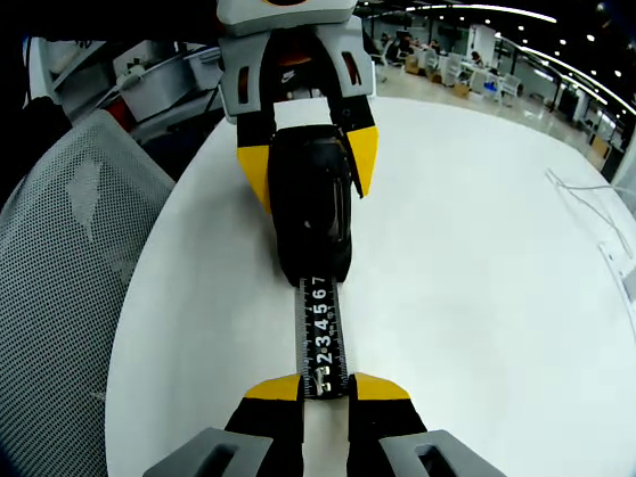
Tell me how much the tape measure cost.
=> I can't tell what the tape measure cost from a photo.
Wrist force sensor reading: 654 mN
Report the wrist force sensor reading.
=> The wrist force sensor reads 654 mN.
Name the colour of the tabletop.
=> The tabletop is white.
Work out how far the spot at pixel (434, 165) is from the camera's viewpoint. (in centimeters)
=> 26
How far back from the lens is the black tape measure case at (311, 210) (centimeters)?
=> 13
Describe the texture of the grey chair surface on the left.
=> It has a mesh texture with many tiny holes.
From where this photo was taken, how far away is the spot at pixel (357, 82) (centimeters)?
=> 13
